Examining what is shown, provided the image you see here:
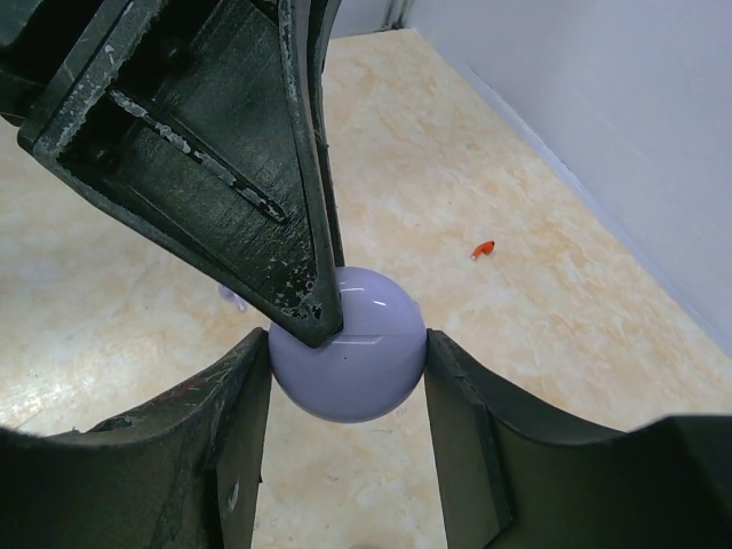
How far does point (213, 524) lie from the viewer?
8.4 cm

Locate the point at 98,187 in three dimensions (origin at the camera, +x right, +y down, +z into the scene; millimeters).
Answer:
(-65, -22, 108)

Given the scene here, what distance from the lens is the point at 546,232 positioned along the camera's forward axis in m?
0.557

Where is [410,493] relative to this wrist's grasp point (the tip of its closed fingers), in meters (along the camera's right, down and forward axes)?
(0.039, 0.154, 0.211)

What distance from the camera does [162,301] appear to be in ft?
1.291

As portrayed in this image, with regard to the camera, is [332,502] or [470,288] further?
[470,288]

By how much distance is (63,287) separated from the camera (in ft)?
1.242

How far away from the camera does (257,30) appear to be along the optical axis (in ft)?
0.345

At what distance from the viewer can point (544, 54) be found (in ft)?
1.959

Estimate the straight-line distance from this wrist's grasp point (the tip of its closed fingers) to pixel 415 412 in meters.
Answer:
0.271

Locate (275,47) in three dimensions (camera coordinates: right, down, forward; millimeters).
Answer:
(-22, -55, 106)

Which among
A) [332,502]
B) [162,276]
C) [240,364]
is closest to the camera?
[240,364]

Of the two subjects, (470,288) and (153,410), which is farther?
(470,288)

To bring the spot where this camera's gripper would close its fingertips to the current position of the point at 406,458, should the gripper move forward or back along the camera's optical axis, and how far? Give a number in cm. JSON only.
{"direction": "forward", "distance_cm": 22.5}

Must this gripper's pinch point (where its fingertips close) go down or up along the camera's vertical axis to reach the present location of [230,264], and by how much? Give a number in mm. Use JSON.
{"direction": "up", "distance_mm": 24}

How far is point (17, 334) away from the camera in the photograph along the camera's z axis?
1.151 ft

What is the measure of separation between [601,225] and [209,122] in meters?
0.595

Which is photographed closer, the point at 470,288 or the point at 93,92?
the point at 93,92

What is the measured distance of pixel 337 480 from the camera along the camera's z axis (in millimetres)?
352

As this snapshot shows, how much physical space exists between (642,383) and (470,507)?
0.471 metres

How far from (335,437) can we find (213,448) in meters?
0.303

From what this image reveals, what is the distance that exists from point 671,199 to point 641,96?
0.126m

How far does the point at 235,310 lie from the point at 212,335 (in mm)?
31

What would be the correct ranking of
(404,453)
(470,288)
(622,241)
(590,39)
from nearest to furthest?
(404,453) → (470,288) → (590,39) → (622,241)

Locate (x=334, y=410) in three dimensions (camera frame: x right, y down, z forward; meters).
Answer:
(-0.009, 0.039, 0.131)

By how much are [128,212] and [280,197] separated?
0.037m

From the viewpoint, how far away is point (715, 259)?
1.678 ft
